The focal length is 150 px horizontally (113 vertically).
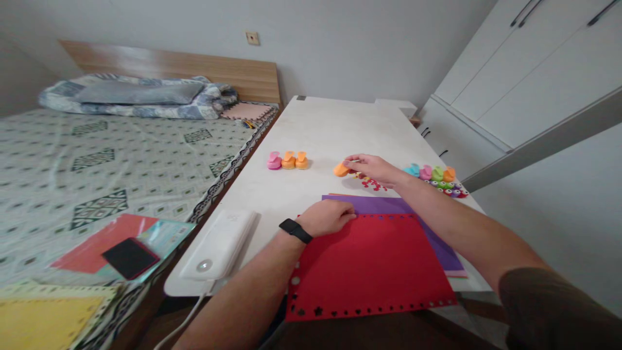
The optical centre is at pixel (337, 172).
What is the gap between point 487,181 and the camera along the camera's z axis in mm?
1030

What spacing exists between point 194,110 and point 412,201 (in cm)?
161.1

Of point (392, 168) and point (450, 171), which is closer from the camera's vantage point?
point (392, 168)

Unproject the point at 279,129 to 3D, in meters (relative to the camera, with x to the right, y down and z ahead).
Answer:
(-0.240, -0.238, 0.626)

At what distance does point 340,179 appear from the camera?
0.464 m

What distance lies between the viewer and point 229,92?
1.363 meters

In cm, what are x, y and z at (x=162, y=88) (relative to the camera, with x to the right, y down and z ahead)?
(-133.3, -84.4, 114.6)

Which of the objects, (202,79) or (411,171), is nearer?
(411,171)

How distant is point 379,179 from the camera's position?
0.313 meters

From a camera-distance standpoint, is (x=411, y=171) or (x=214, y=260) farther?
(x=411, y=171)

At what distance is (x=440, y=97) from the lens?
53.20 inches

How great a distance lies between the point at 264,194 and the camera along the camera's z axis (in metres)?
0.400

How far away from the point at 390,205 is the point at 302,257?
0.263 metres

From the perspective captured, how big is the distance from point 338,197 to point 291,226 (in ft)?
0.605

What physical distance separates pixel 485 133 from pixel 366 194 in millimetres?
1080

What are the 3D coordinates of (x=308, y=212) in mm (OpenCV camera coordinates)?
(-55, 101, 290)

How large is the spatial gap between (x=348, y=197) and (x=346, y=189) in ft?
0.116

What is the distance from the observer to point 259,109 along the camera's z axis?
1.299m

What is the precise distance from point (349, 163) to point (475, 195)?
30.75 inches

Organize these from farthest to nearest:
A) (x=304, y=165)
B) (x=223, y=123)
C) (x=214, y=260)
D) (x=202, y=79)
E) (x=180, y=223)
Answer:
(x=202, y=79) > (x=223, y=123) > (x=180, y=223) > (x=304, y=165) > (x=214, y=260)

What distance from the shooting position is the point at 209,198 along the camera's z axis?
690mm

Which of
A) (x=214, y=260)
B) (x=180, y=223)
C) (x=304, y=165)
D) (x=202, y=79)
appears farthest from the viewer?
(x=202, y=79)

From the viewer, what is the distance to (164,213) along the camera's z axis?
636 mm
